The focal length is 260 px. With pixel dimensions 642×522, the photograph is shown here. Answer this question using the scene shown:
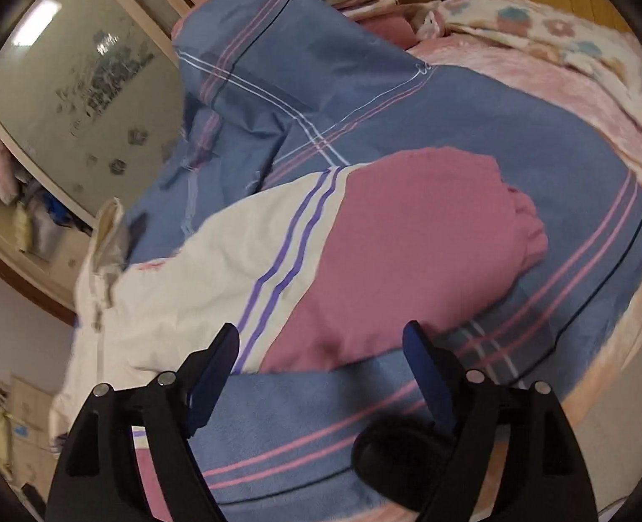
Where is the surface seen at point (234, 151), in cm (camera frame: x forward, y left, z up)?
(48.5, 18.0, 22.7)

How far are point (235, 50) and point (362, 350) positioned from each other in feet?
1.711

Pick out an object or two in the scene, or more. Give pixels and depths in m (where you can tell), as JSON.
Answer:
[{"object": "blue striped sheet", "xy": [410, 111], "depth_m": 0.293}, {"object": "floral pillow", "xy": [557, 40]}]

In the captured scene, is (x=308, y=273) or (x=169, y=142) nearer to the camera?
(x=308, y=273)

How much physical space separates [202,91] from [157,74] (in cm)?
59.9

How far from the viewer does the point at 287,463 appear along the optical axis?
0.153 metres

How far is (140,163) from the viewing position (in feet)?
2.742

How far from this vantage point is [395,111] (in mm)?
310

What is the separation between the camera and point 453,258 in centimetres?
14.0

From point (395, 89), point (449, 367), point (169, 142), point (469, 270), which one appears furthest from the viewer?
point (169, 142)

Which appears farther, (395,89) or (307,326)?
(395,89)

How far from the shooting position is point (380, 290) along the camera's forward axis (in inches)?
6.28

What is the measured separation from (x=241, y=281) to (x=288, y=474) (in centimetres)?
17.0

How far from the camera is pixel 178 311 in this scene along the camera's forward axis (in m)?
0.238

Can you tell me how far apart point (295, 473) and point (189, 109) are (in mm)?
653

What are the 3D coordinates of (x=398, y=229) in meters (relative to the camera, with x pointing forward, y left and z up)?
(0.170, -0.053, 0.021)

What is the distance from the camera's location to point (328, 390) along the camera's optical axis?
0.567 ft

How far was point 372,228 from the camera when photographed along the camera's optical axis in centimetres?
18.2
